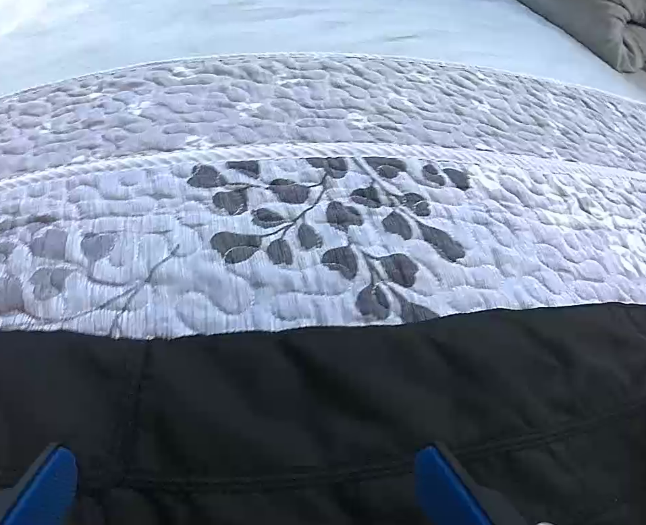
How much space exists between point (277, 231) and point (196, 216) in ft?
0.152

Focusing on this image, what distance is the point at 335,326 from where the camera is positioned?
0.590 feet

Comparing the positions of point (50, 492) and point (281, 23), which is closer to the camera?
point (50, 492)

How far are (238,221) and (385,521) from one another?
168 millimetres

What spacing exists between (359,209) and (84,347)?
6.55 inches

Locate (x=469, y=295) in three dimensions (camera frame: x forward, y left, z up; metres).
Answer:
(0.219, -0.081, -0.015)

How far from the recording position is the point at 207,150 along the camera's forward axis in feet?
0.858

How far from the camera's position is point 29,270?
19.0cm

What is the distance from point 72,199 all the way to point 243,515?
0.209 meters

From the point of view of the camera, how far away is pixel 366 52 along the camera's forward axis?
1.230 ft

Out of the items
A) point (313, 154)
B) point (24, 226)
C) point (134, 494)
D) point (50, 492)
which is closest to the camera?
point (50, 492)

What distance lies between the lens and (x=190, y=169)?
24.9 cm

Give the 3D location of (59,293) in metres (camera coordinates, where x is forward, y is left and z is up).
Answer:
(0.185, 0.136, -0.012)

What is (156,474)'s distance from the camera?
0.128 meters

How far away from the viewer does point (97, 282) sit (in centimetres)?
19.2

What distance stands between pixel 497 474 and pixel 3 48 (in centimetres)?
61.8

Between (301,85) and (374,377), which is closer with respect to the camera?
(374,377)

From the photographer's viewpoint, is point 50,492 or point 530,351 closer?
point 50,492

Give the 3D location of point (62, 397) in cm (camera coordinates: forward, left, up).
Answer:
(13.7, 10.4, -5.2)

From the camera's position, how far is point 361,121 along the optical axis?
0.990ft

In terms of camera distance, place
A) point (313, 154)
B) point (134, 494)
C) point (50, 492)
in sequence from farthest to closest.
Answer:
point (313, 154), point (134, 494), point (50, 492)

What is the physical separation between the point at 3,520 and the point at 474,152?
1.097 feet

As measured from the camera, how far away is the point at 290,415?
0.150 metres
